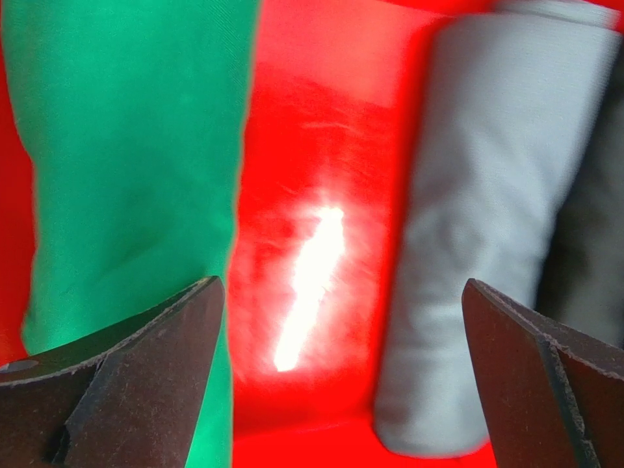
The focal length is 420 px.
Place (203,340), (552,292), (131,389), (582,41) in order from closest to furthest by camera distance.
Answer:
(131,389), (203,340), (582,41), (552,292)

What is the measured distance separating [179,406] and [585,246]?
0.210 meters

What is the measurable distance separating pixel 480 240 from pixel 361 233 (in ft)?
0.191

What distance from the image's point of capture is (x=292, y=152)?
0.194 metres

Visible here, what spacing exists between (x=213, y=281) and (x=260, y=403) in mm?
109

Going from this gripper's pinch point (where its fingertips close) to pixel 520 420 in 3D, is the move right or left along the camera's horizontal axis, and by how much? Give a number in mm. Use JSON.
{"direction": "right", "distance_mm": 38}

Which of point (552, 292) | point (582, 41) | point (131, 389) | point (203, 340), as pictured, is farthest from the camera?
point (552, 292)

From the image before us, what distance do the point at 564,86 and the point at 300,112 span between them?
0.406ft

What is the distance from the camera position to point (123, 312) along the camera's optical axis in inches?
5.98

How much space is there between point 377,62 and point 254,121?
0.063 metres

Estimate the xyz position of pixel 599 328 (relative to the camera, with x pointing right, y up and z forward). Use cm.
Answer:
(16.2, -5.3, 22.3)

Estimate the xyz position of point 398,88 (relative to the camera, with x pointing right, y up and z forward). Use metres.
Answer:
(0.042, 0.069, 0.199)

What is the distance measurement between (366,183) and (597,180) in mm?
121

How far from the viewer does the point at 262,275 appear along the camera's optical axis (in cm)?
20.4

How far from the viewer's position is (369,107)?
197 millimetres

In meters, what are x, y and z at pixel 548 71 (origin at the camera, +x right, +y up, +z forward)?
(0.109, 0.075, 0.185)

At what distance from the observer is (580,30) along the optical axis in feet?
0.600

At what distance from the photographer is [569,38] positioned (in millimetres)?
183

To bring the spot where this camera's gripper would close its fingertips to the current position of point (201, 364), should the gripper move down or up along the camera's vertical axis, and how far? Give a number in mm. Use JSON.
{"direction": "down", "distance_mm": 19}

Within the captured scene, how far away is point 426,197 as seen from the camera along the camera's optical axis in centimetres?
20.1

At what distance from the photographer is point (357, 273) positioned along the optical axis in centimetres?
21.9

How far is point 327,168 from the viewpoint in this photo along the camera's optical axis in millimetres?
200

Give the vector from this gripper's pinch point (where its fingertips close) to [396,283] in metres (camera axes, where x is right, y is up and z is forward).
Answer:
(0.033, -0.006, 0.072)

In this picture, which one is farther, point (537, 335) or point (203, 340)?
point (203, 340)

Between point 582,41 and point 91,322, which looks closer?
point 91,322

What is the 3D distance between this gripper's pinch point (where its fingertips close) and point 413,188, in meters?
0.083

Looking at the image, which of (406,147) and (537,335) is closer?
(537,335)
